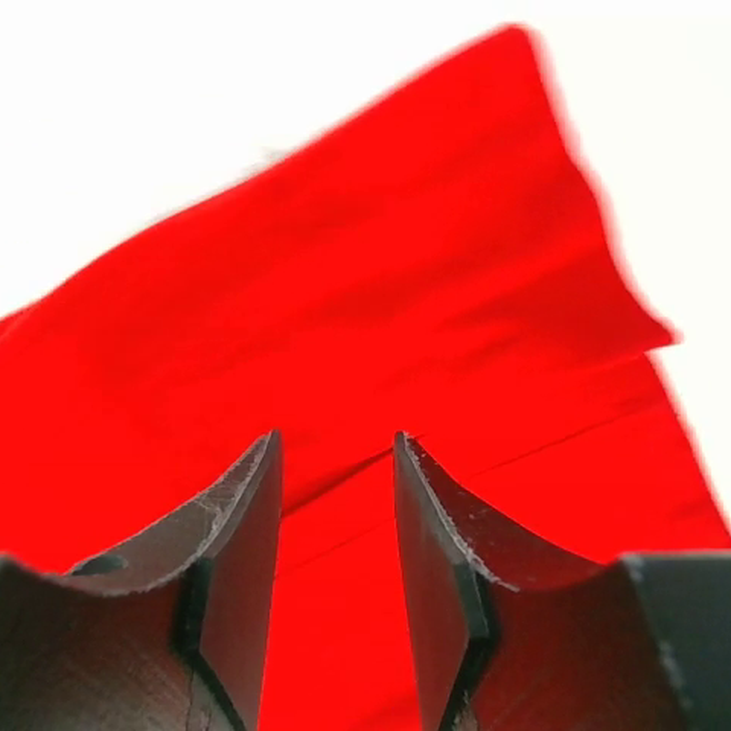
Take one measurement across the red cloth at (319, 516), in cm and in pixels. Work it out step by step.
True size ≈ 20.6 cm
Endpoints: (156, 225), (414, 685)
Size in pixels = √((414 − 156)² + (685 − 225)²) = 527 px
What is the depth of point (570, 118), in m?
0.205
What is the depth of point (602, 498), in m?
0.224
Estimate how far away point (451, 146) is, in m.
0.205
